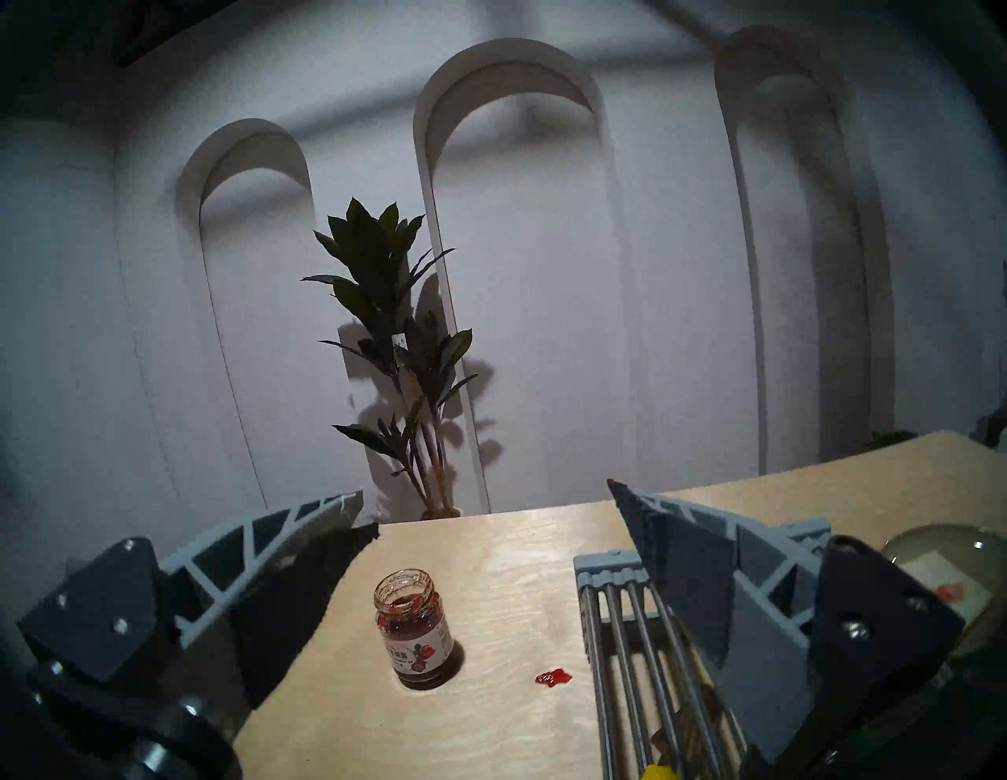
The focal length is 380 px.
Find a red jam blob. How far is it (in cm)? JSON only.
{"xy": [552, 678], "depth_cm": 28.9}
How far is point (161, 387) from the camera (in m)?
1.810
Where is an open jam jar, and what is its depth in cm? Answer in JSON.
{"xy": [413, 631], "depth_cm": 28.3}
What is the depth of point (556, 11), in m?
1.353
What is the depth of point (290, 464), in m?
2.030
